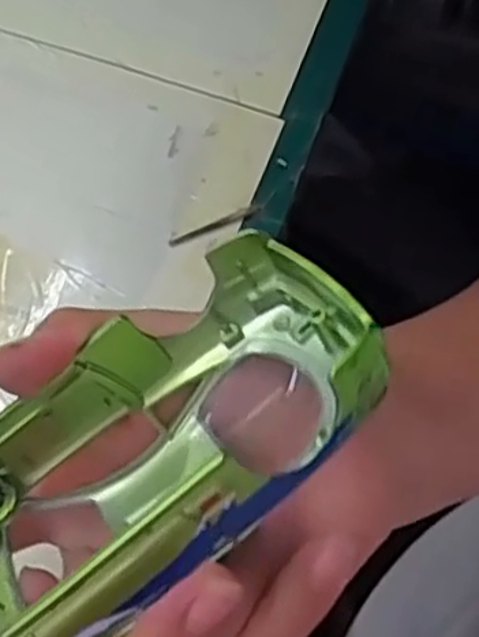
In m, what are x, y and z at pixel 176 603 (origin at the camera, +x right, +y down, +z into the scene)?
(-0.013, 0.056, 0.176)

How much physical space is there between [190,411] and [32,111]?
20.9 centimetres

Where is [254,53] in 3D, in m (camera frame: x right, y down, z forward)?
(0.007, -0.127, 0.401)

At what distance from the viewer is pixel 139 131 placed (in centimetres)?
36.7

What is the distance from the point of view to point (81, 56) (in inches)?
15.19

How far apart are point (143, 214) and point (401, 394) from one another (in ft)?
0.468

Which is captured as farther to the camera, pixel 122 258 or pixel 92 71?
pixel 92 71

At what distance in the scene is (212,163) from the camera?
0.363 metres

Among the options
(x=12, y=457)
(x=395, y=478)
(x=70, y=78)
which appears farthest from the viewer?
(x=70, y=78)

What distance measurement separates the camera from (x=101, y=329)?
0.197 m

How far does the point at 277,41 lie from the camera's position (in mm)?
406

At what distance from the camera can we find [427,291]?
1.124 m

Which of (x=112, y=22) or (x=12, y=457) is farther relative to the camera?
(x=112, y=22)

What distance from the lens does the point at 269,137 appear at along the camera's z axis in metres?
0.375

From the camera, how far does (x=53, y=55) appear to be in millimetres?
385

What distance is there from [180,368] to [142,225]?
0.143 metres

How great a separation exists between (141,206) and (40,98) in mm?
77

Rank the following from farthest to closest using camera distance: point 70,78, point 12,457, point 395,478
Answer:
point 70,78
point 395,478
point 12,457

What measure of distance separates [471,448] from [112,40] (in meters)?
0.250

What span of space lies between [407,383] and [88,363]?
102 mm

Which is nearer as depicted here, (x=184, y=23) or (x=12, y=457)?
(x=12, y=457)

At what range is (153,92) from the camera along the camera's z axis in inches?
14.92

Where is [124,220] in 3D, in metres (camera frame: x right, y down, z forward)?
(-0.047, -0.040, 0.343)
